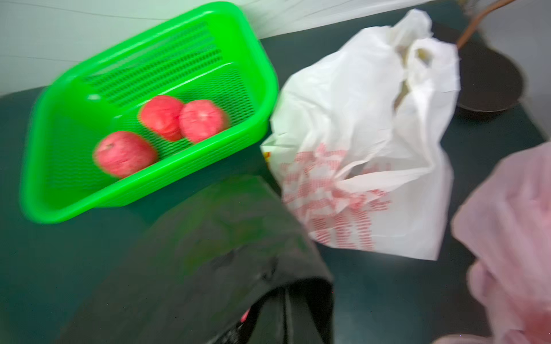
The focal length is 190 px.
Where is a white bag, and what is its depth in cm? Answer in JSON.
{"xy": [358, 162], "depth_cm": 22.3}
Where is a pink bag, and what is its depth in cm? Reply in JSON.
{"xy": [502, 221], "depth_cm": 15.4}
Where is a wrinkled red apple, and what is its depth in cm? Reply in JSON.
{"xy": [123, 153], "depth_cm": 30.2}
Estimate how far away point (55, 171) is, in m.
0.287
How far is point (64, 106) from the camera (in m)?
0.331
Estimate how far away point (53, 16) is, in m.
0.371
